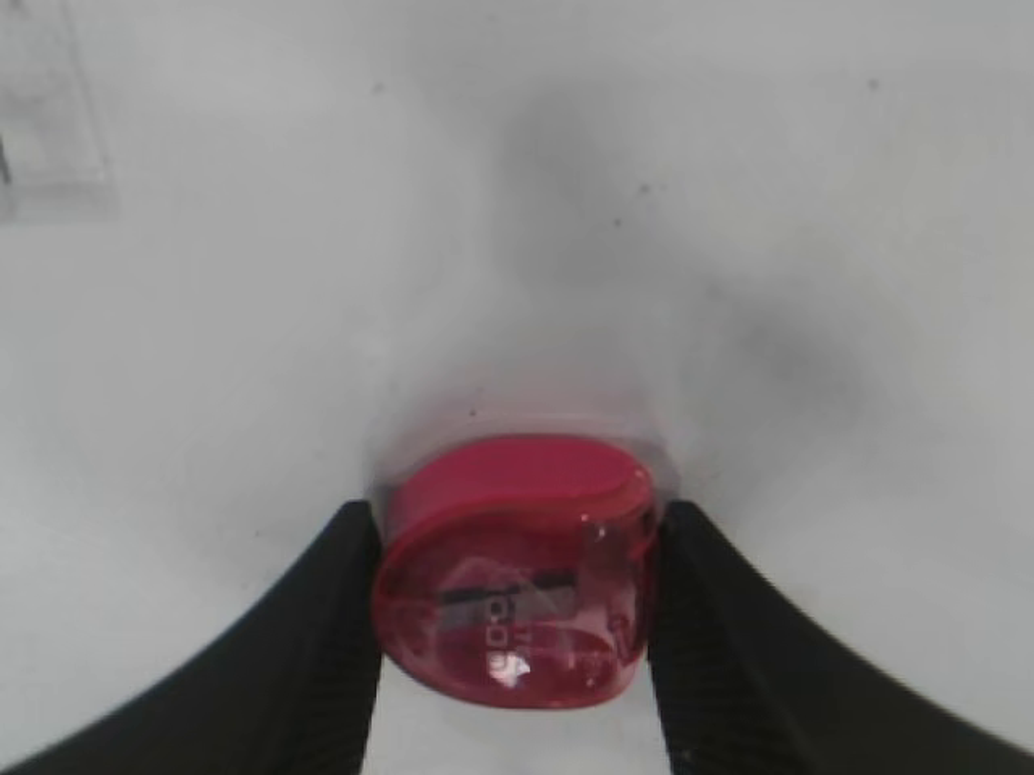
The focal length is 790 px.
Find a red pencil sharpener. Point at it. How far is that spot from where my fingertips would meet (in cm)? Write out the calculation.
Where the fingertips would meet: pixel (512, 523), depth: about 12.1 cm
Red pencil sharpener: pixel (514, 585), depth: about 10.8 cm
Ahead = object depth - fingertip depth = 10.8 - 12.1 = -1.3 cm
Right of the fingertips: about 0.0 cm
Down from the fingertips: about 0.6 cm
Distance = sqrt(ahead^2 + right^2 + down^2) = sqrt((-1.3)^2 + 0.0^2 + 0.6^2) = 1.4 cm
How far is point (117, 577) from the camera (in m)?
0.13
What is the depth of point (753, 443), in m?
0.12
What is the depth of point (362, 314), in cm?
11.1
